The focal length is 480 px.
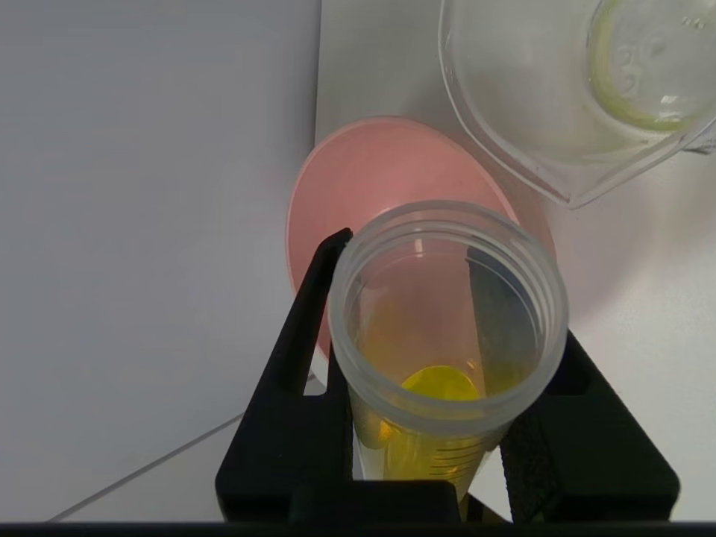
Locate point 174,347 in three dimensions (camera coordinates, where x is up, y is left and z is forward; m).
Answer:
(-0.052, 0.120, 0.319)

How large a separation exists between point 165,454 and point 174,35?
273 millimetres

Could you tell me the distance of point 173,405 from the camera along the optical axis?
1.098 ft

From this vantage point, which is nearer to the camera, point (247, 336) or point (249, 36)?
point (249, 36)

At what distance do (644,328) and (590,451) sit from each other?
192mm

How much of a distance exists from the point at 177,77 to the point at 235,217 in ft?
0.31

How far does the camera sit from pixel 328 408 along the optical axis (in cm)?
7.6

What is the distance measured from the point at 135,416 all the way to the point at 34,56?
0.701 ft

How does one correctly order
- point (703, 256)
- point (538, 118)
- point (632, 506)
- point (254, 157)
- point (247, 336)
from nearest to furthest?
point (632, 506) < point (703, 256) < point (538, 118) < point (254, 157) < point (247, 336)

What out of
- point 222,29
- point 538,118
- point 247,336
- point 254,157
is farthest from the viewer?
point 247,336

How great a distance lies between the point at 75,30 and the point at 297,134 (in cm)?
14.5

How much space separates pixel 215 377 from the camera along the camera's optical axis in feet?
1.17

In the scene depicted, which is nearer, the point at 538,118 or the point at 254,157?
the point at 538,118

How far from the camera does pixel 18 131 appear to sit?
21.6cm

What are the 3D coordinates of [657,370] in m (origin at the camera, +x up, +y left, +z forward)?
(-0.050, -0.147, 0.229)

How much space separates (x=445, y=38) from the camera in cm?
25.4

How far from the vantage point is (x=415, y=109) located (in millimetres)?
279

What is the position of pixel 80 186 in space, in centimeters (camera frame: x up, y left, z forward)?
(4.1, 13.8, 24.3)

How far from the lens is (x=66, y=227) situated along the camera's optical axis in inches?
9.62

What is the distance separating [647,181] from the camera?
210mm

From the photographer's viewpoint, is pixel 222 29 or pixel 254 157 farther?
pixel 254 157

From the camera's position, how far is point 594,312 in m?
0.24

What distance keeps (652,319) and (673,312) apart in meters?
0.01
